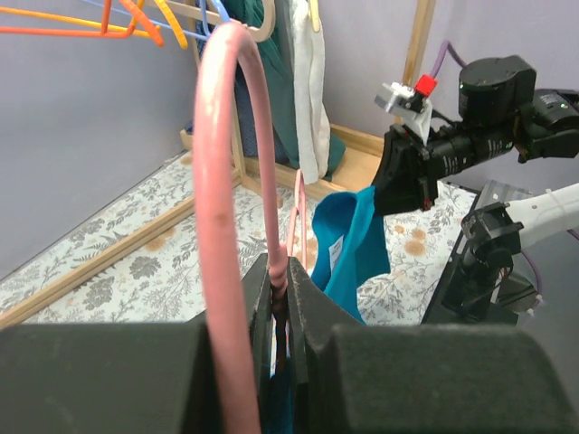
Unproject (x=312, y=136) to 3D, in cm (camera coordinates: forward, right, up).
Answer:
(67.6, 5.7, 16.0)

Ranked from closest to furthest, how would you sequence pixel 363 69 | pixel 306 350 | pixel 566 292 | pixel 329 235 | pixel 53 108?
1. pixel 306 350
2. pixel 329 235
3. pixel 566 292
4. pixel 53 108
5. pixel 363 69

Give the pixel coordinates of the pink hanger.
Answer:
[215,172]

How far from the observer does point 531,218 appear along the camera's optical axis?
528mm

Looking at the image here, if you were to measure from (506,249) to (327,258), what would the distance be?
1.173 ft

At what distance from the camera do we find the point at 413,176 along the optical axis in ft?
1.419

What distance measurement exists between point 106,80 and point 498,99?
0.730 m

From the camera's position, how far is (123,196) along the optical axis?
855 mm

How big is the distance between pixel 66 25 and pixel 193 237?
0.457 m

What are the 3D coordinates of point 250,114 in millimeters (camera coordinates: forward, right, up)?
(746, -68, 223)

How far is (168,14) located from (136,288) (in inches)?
18.45

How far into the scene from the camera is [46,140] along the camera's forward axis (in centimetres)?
69.2

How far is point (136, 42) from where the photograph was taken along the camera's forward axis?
0.774 meters

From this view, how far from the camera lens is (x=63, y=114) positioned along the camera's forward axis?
70.1 cm

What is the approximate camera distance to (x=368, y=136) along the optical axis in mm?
899

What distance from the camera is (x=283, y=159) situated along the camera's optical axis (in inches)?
31.53

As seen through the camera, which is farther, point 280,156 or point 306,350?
point 280,156

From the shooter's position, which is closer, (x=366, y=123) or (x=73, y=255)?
(x=73, y=255)
